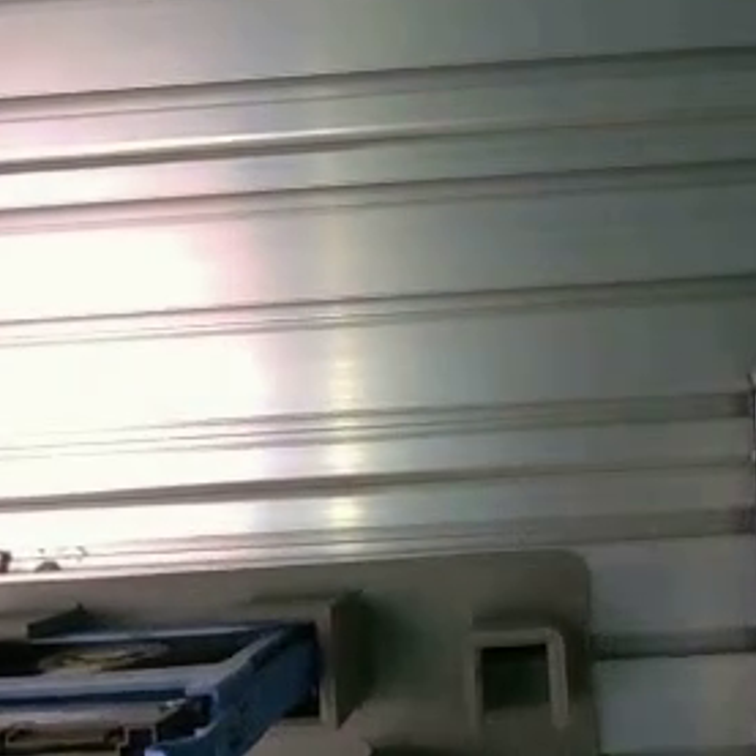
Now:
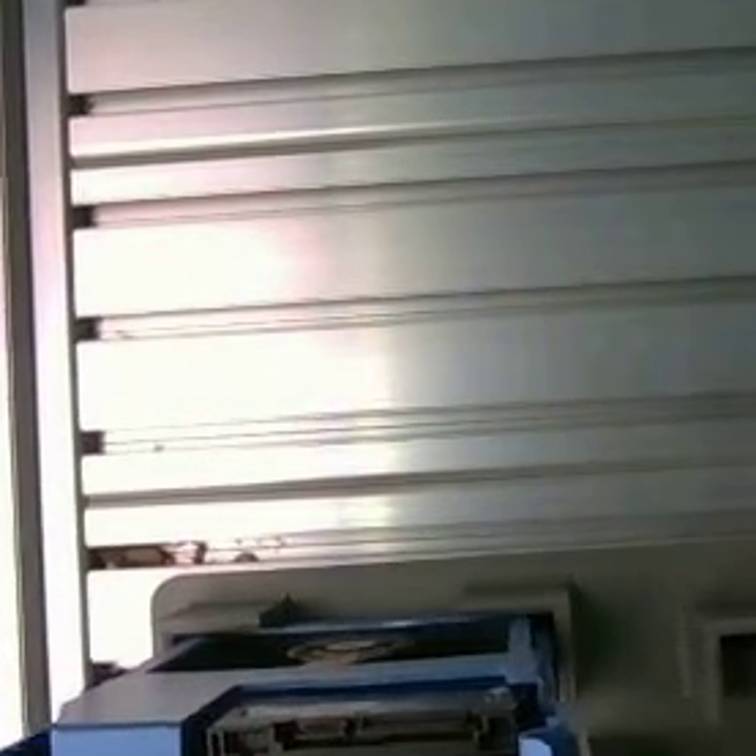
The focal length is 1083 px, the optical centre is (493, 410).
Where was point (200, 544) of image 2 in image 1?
[4, 554]
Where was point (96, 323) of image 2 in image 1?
out of view
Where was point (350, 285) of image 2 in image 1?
[148, 297]
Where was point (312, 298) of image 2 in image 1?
[111, 310]
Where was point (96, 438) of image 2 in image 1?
out of view
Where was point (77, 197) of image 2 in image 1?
out of view
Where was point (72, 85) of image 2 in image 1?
out of view
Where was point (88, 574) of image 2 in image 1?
out of view
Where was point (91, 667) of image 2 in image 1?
out of view
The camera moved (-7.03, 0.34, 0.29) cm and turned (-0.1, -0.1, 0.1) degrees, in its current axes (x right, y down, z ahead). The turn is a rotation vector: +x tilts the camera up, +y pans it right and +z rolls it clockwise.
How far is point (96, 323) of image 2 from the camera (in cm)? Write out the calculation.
Same point in image 1: out of view, so can't triangulate
Depth ≈ 37.7 cm
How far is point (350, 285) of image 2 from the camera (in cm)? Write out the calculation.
Same point in image 1: (148, 297)
Lens distortion: small
Corrected for the turn = (148, 297) rotated by (0.1, 0.1, -0.1) degrees = (150, 296)
Parallax in x = 150 − 350 = -200 px
Pixels from centre = 150 − 493 = -343 px
Depth = (focal length × move right − pixels from centre × move ahead) ÷ parallax = (1083 × (-7.03) − (-343) × 0.29) ÷ (-200) = (-7613.49 − (-99.47)) ÷ (-200) = -7514.02 ÷ (-200) = 37.6 cm
